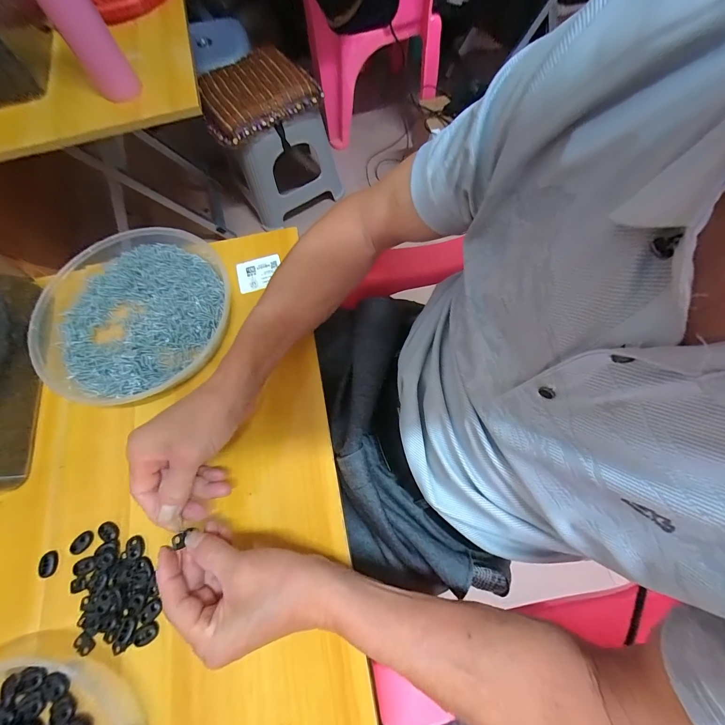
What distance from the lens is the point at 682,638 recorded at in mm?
191

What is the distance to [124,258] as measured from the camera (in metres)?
0.420

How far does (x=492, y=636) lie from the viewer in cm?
24.5

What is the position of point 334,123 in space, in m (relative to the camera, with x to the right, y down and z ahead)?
(-0.094, -0.801, 1.081)

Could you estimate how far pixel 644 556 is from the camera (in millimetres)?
196

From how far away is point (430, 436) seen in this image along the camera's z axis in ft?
1.036

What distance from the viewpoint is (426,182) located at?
11.24 inches

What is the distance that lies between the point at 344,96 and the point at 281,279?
1.018 m

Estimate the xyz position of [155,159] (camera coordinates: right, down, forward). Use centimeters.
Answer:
(-60.5, -59.3, 94.2)

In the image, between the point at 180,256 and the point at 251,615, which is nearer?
the point at 251,615

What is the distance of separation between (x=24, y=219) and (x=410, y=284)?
1.010 meters

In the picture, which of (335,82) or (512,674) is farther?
(335,82)

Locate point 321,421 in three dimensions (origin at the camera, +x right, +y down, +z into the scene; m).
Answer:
(-0.046, 0.067, 0.367)

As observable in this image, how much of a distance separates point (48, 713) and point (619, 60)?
616 mm

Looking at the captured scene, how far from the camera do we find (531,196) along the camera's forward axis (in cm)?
22.4

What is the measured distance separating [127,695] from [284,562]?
0.195 m

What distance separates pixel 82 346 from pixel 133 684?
0.351 metres

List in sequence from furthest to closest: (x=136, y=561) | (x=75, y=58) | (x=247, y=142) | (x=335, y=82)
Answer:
(x=335, y=82)
(x=247, y=142)
(x=75, y=58)
(x=136, y=561)

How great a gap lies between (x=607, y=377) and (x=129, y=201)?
1.072m

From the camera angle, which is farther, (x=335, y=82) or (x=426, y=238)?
(x=335, y=82)

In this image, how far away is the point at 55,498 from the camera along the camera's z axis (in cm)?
33.9

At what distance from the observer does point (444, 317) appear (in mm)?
332

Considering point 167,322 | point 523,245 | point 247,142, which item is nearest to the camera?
point 523,245
